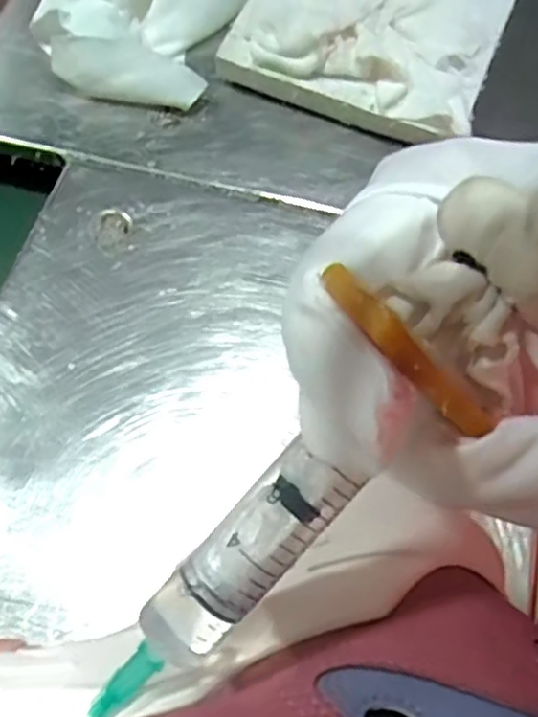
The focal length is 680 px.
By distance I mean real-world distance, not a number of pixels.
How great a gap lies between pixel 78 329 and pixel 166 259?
1.89 inches

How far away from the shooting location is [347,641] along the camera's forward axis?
152 mm

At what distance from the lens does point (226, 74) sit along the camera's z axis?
336mm

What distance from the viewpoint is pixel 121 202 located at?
0.31 meters

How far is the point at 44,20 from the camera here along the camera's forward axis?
34.0cm

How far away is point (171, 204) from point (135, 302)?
5.5 cm

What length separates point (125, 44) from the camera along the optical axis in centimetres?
32.2

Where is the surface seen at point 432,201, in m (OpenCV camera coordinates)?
(0.037, -0.036, 0.151)

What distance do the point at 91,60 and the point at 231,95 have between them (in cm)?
7.0

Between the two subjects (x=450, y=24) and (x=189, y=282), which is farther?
(x=450, y=24)

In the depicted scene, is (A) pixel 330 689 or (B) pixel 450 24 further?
(B) pixel 450 24

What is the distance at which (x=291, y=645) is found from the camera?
0.15 m

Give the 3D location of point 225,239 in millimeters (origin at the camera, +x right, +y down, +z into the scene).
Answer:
(-20, -54, 303)

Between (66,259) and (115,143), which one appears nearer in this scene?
(66,259)

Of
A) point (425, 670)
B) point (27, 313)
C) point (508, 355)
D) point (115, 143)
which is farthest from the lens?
point (115, 143)

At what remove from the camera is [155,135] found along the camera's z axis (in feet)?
1.09

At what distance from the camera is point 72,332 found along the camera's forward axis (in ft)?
0.94

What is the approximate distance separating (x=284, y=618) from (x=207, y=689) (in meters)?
0.02

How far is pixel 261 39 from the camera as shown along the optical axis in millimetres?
322

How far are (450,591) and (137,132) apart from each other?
0.26 meters

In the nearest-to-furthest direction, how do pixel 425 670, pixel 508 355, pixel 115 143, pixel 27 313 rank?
pixel 508 355, pixel 425 670, pixel 27 313, pixel 115 143

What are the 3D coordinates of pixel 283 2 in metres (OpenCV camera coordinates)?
(0.007, -0.176, 0.325)

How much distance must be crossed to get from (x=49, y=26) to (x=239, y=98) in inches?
4.06
